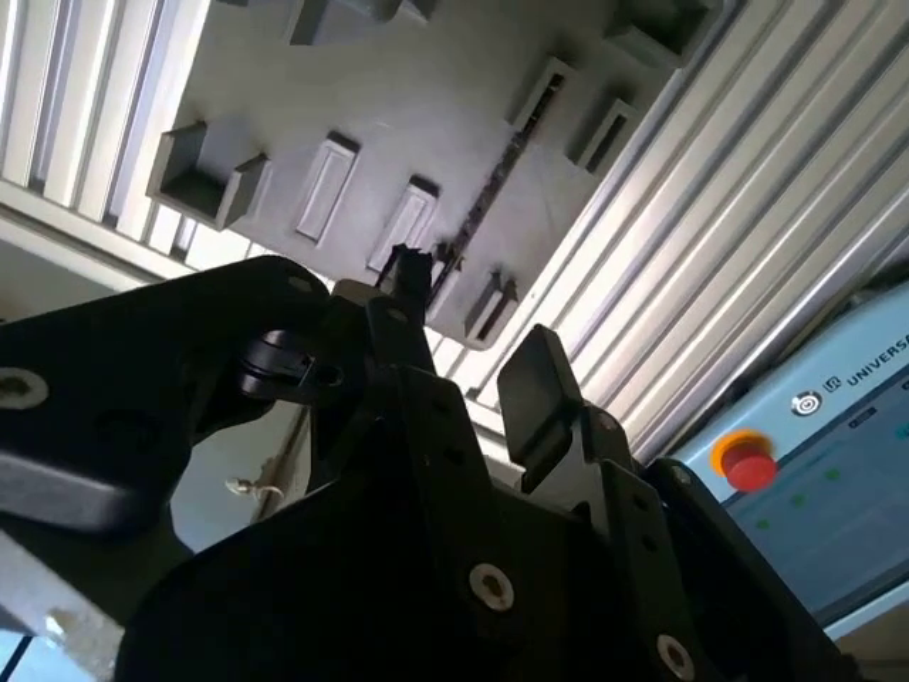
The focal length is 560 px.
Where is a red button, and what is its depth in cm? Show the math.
Position in the image: (749, 468)
Opposite edges: (738, 445), (760, 489)
Size in pixels = √((760 − 738)² + (489 − 445)²) = 49 px
Real size ≈ 3.0 cm
Depth = focal length × real size / size in pixels = 560 × 3.0 / 49 = 34.3 cm
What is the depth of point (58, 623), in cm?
5.7
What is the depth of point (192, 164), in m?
0.29
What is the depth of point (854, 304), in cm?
31.8
